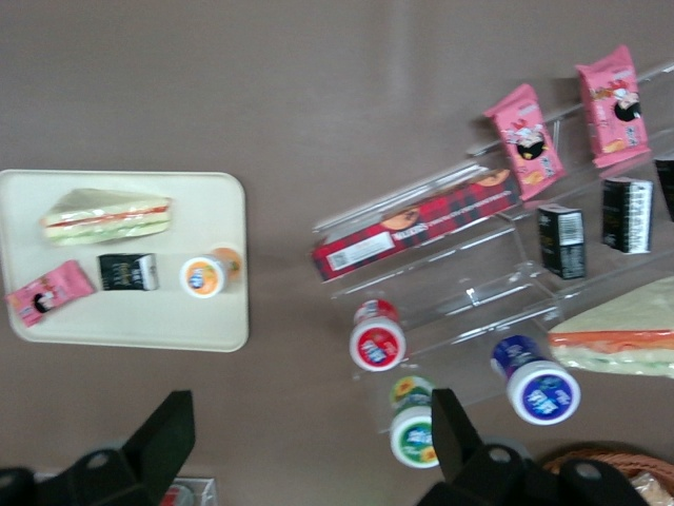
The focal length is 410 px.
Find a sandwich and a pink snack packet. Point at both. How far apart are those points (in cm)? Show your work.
Sandwich: pixel (87, 216), depth ~ 51.0 cm
Pink snack packet: pixel (516, 116), depth ~ 46.5 cm
Difference in the image plane ~ 53.5 cm
Depth difference = 51.0 - 46.5 = 4.5 cm
Straight-line distance = sqrt(difference in the image plane**2 + depth difference**2) = sqrt(53.5**2 + 4.5**2) = 53.7 cm
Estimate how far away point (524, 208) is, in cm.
53.7
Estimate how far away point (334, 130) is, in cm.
54.9
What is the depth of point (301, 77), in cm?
53.9
